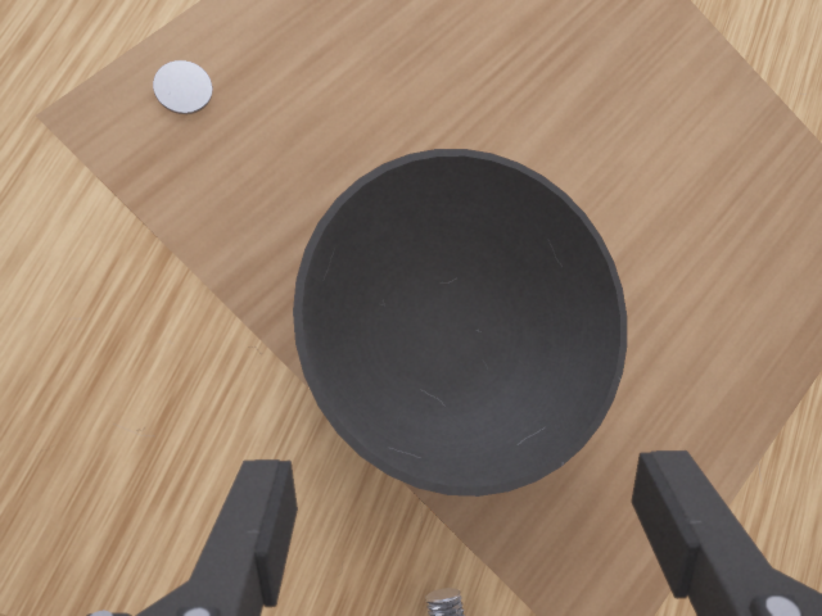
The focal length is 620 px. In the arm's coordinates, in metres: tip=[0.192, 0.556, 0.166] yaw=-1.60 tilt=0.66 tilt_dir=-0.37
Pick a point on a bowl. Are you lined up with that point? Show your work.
Bowl: at (460, 322)
Going straight down, the gripper lands at: (388, 457)
Offset right in the image ≈ 0.037 m
Offset up in the image ≈ 0.052 m
Image right, in the arm's axes = (cos(yaw), sin(yaw)) = (cos(-1.60), sin(-1.60)) = (-0.029, -1.000)
Image up, in the arm's axes = (-sin(yaw), cos(yaw)) = (1.000, -0.029)
Move = offset right * image right + offset up * image up = 0.037 * (-0.029, -1.000) + 0.052 * (1.000, -0.029) = (0.051, -0.039) m
Target = tip + move = (0.192, 0.556) + (0.051, -0.039) = (0.243, 0.517) m
Length of the move = sqrt(0.051^2 + (-0.039)^2) = 0.064 m
Lined up (within 0.02 m)? 0.064 >= 0.02, so no
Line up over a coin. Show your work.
Coin: at (183, 87)
Going straight down, the gripper lands at: (388, 457)
Offset right in the image ≈ -0.076 m
Offset up in the image ≈ 0.147 m
Image right, in the arm's axes = (cos(yaw), sin(yaw)) = (cos(-1.60), sin(-1.60)) = (-0.029, -1.000)
Image up, in the arm's axes = (-sin(yaw), cos(yaw)) = (1.000, -0.029)
Move = offset right * image right + offset up * image up = -0.076 * (-0.029, -1.000) + 0.147 * (1.000, -0.029) = (0.149, 0.072) m
Target = tip + move = (0.192, 0.556) + (0.149, 0.072) = (0.341, 0.628) m
Length of the move = sqrt(0.149^2 + 0.072^2) = 0.165 m
Lined up before moving (within 0.02 m)? 0.165 >= 0.02, so no
